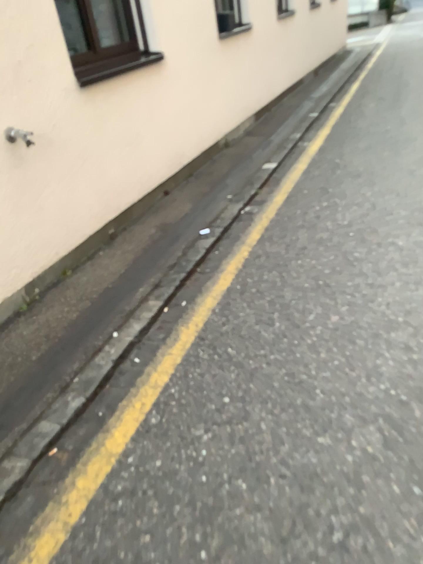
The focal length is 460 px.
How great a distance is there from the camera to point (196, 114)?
451cm

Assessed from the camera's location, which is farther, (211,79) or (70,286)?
(211,79)

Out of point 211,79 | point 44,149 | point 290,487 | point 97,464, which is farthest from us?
point 211,79

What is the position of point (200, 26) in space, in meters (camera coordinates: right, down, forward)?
(-0.10, -2.43, 4.48)

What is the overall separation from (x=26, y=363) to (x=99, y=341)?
1.11 feet

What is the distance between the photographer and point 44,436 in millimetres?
1735

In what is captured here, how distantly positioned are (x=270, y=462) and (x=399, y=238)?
1.79 metres

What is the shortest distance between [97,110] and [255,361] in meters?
2.02

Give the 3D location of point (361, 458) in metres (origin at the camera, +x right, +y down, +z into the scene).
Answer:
(0.48, 0.58, 1.47)

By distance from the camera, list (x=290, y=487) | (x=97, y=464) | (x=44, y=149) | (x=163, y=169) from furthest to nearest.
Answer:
(x=163, y=169) > (x=44, y=149) > (x=97, y=464) > (x=290, y=487)

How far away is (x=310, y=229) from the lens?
3104 millimetres

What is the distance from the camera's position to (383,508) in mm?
1314

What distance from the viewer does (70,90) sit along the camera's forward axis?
2.76 m

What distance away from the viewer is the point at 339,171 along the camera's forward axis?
13.4 feet

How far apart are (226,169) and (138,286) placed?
7.36 feet

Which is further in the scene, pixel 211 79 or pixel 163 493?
pixel 211 79

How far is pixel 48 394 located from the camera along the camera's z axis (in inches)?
75.8

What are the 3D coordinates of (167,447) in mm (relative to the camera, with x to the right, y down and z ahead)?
(-153, 608, 1635)

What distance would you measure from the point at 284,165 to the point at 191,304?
8.18 ft

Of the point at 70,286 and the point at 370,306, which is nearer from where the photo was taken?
the point at 370,306

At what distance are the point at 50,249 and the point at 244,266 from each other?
115 cm

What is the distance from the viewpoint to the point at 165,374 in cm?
201

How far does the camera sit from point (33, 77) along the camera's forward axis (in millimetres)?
2475
